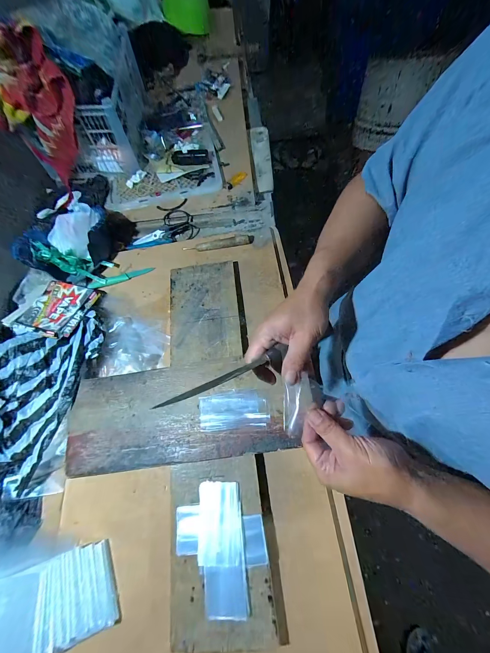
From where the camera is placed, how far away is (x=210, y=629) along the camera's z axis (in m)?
0.365

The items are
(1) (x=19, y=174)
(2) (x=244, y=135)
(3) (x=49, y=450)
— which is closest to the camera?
(3) (x=49, y=450)

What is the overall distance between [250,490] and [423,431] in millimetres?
302

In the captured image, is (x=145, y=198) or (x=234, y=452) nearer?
(x=234, y=452)

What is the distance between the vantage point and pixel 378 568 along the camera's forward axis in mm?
358

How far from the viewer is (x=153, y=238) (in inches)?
28.25

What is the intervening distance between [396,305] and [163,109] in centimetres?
101.4

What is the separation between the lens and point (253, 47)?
0.875m

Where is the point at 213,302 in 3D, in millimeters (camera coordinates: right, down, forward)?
(-77, -58, 582)

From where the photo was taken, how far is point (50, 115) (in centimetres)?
57.9

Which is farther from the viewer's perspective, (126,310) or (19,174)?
(19,174)

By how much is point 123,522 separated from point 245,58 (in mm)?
1456

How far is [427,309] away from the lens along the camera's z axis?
24.2 cm

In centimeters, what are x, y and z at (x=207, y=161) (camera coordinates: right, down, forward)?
(-11.5, -51.2, 75.1)

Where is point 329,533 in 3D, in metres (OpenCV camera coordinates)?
(0.148, 0.363, 0.424)

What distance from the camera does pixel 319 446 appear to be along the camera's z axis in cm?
27.9

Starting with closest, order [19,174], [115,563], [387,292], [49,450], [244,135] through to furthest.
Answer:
[387,292], [115,563], [49,450], [19,174], [244,135]

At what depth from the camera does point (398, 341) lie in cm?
27.8

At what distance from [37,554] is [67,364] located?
34.5 cm

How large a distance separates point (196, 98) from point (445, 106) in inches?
37.40

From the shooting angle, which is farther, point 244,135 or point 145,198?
point 244,135

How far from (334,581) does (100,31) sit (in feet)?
4.534

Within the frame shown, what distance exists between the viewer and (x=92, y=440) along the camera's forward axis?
46.4 centimetres
